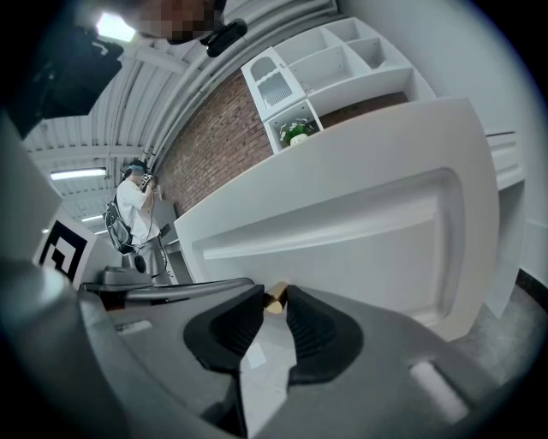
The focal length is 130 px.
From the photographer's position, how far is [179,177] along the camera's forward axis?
178.1 cm

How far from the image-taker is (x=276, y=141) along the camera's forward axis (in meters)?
0.696

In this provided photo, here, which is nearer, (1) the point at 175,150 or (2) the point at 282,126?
(2) the point at 282,126

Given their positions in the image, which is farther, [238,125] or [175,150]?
[175,150]

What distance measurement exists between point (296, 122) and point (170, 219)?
89.81 inches

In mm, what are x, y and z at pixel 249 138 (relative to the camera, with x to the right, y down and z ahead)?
(-237, -783, 1096)

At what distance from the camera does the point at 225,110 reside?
1159 millimetres

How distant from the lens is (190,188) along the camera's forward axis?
5.468 feet

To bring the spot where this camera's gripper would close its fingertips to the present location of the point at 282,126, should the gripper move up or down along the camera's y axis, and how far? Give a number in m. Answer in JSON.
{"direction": "up", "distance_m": 0.607}

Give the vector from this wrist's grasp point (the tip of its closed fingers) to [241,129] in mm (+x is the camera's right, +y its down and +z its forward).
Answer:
(-319, -970, 1006)

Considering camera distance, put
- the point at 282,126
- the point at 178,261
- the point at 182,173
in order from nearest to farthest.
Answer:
the point at 282,126 < the point at 178,261 < the point at 182,173

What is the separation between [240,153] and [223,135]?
0.364 metres

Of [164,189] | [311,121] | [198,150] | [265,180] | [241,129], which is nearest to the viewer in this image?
[265,180]

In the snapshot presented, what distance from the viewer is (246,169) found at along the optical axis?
1176 mm

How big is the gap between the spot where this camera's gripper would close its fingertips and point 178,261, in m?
1.628

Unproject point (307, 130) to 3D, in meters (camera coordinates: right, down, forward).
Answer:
(0.195, -0.527, 0.654)

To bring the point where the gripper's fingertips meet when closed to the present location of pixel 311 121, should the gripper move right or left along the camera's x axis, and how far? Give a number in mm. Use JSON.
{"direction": "right", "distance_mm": 260}

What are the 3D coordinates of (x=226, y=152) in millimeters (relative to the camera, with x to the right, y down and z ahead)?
(-516, -738, 1247)

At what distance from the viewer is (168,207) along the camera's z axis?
1838 mm

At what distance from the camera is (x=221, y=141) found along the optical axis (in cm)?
125.6

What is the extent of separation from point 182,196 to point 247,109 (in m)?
1.609

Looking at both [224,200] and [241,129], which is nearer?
[224,200]

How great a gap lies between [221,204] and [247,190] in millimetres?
33

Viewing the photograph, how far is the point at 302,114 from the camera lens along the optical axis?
2.131ft

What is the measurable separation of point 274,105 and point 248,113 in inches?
24.55

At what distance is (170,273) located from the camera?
1.223 m

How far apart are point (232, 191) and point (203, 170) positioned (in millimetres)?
1722
